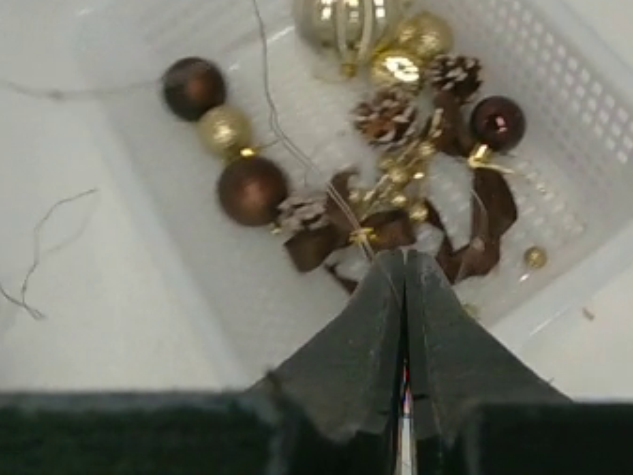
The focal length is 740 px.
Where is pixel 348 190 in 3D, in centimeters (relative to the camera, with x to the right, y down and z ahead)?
(2.1, -3.0, 46.7)

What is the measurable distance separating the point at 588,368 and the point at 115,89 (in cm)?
35.4

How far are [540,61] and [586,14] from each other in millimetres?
109

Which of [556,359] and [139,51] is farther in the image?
[139,51]

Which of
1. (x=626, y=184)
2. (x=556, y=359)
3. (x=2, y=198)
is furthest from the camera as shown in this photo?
(x=2, y=198)

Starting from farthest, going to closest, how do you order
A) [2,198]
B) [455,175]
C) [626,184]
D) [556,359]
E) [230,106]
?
[2,198] > [230,106] > [455,175] > [556,359] > [626,184]

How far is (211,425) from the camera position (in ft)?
0.115

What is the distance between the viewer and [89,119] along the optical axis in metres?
0.465

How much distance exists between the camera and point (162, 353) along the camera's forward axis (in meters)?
0.510

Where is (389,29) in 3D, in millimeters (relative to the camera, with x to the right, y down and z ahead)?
(49, -141, 487)

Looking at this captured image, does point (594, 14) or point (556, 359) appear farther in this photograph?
point (594, 14)

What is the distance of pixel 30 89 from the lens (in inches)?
24.95

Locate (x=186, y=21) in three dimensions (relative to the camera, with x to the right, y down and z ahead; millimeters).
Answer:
(-92, -156, 534)

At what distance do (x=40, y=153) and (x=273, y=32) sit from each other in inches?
8.19

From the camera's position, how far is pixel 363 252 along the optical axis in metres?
0.467

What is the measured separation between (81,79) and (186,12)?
0.316 feet

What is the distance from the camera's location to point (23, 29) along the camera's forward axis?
664 millimetres

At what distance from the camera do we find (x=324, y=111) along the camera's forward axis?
1.741 feet

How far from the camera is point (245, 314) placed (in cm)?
50.0

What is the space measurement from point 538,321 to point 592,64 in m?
0.147

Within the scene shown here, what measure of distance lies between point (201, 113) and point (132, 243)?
106 mm

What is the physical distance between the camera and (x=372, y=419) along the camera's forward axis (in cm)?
7.2

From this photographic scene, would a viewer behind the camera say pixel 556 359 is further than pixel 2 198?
No
